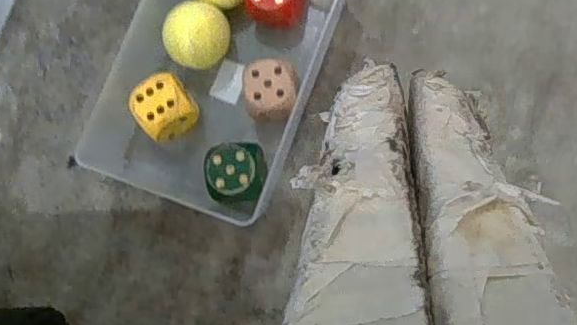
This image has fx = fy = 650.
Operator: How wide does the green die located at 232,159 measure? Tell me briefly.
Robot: I'd put it at 2.2 inches.
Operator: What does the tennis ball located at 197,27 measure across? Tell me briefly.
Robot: About 2.6 inches.
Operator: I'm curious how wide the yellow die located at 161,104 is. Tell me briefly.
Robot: Just about 2.1 inches.
